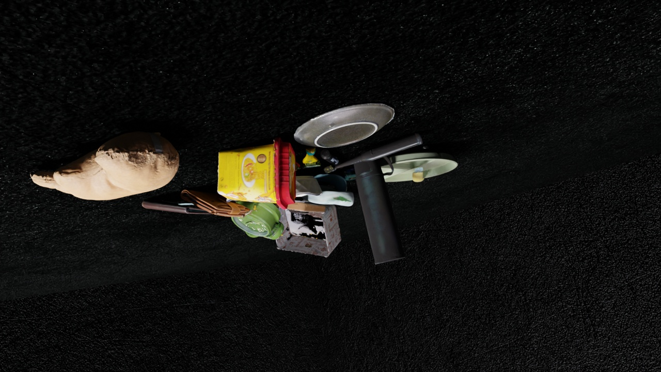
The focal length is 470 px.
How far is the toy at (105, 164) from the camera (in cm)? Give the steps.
Opposite edges: (35, 183), (177, 151)
True span across the view: about 21.2 cm
Apparent span = sqrt((177 - 35)^2 + (183 - 151)^2) = 146 px
Distance from the camera = focal length * true span / apparent span = 470 * 21.2 / 146 = 68.2 cm
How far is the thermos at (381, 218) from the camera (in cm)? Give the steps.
Opposite edges: (364, 161), (389, 261)
True span across the view: about 23.1 cm
Apparent span = sqrt((389 - 364)^2 + (261 - 161)^2) = 103 px
Distance from the camera = focal length * true span / apparent span = 470 * 23.1 / 103 = 105.4 cm
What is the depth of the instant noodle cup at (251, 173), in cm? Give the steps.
Opposite edges: (217, 173), (295, 173)
True span across the view: about 13.7 cm
Apparent span = 295 - 217 = 78 px
Distance from the camera = focal length * true span / apparent span = 470 * 13.7 / 78 = 82.6 cm
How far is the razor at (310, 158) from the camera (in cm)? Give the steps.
Opposite edges: (311, 147), (311, 167)
True span across the view: about 4.0 cm
Apparent span = 167 - 147 = 20 px
Distance from the camera = focal length * true span / apparent span = 470 * 4.0 / 20 = 94.0 cm
